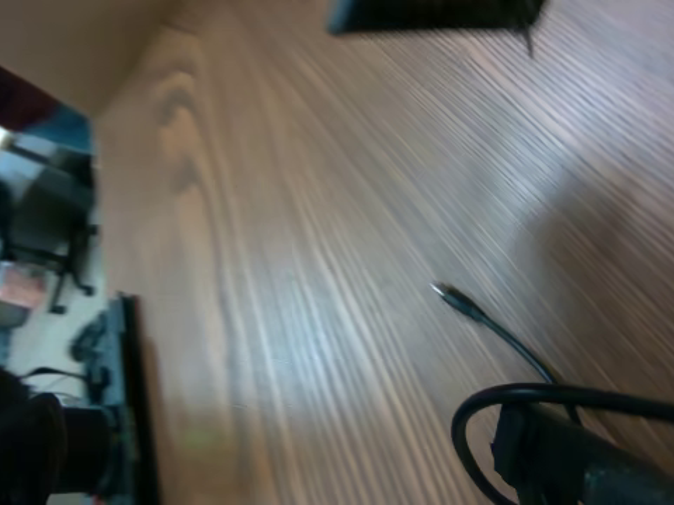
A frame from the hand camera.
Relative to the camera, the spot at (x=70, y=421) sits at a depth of 0.333 m.
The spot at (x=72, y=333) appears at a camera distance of 2.257 m.
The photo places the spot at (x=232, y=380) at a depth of 0.325 m.
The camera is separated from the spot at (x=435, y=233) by 0.264 m.
